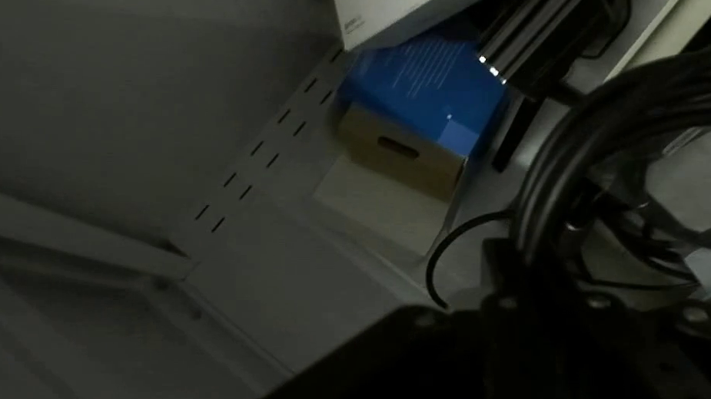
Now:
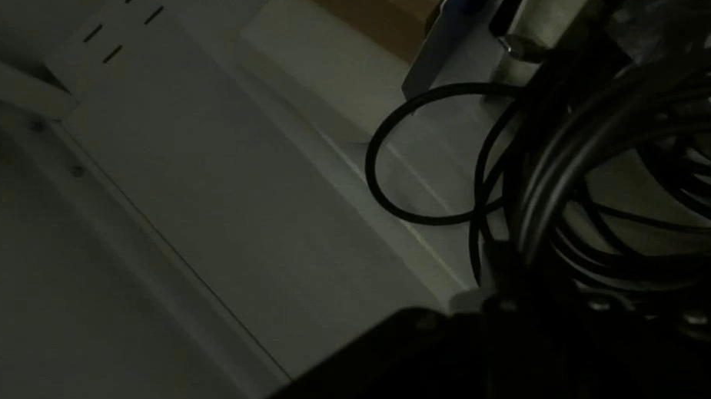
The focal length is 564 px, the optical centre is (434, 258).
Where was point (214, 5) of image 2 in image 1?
[290, 178]
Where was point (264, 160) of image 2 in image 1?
[342, 286]
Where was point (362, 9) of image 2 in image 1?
[406, 170]
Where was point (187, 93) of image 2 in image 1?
[277, 245]
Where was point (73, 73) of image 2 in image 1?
[189, 242]
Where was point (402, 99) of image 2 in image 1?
[443, 227]
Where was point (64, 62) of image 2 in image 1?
[182, 235]
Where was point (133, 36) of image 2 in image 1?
[232, 209]
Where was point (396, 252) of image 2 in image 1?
hidden
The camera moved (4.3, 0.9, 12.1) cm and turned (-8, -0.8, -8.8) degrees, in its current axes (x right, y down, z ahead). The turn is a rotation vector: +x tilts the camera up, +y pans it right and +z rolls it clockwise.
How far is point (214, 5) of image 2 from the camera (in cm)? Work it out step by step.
Same point in image 1: (290, 178)
Lens distortion: small
Without the rotation = (290, 178) rotated by (8, 0.8, 8.8) degrees = (314, 75)
Shift in x = 314 - 214 = 100 px
Pixels from centre = 314 - 434 = -120 px
Depth = (focal length * move right - pixels from centre * move ahead) / shift = (564 * 4.3 - (-120) * 12.1) / 100 = (2425.2 - (-1452)) / 100 = 3877.2 / 100 = 38.8 cm
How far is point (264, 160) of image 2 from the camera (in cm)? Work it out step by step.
Same point in image 1: (342, 286)
Lens distortion: small
Without the rotation = (342, 286) rotated by (8, 0.8, 8.8) degrees = (352, 194)
Shift in x = 352 - 264 = 88 px
Pixels from centre = 352 - 434 = -82 px
Depth = (focal length * move right - pixels from centre * move ahead) / shift = (564 * 4.3 - (-82) * 12.1) / 88 = (2425.2 - (-992.2)) / 88 = 3417.4 / 88 = 38.8 cm
